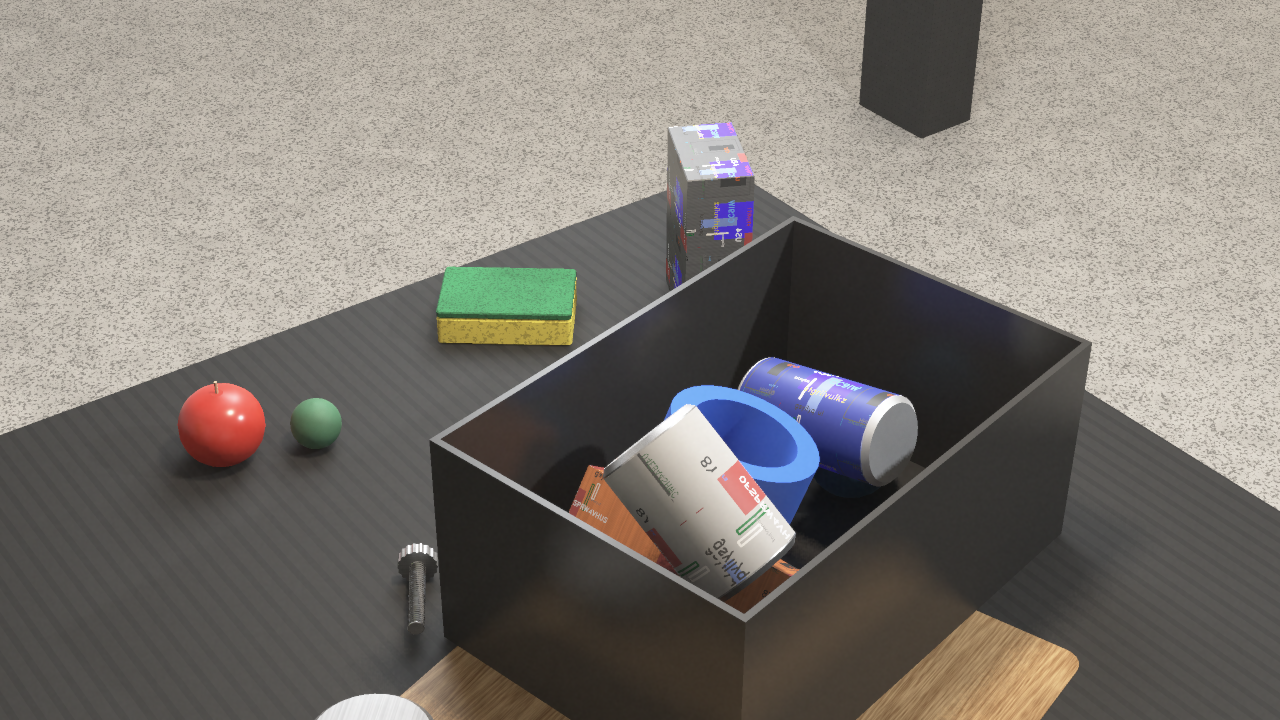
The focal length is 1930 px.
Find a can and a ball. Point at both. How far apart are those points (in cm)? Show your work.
Can: pixel (841, 418), depth ≈ 133.9 cm
Ball: pixel (315, 423), depth ≈ 148.2 cm
Gap across the image ≈ 39.0 cm
Depth gap = 148.2 - 133.9 = 14.3 cm
Straight-line distance = √(gap across the image² + depth gap²) = √(39.0² + 14.3²) = 41.5 cm
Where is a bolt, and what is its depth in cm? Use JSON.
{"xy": [417, 574], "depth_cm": 135.5}
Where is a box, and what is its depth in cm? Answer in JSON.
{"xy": [705, 199], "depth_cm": 156.2}
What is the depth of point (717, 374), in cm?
146.4
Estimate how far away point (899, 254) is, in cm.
342.2
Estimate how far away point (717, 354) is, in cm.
145.2
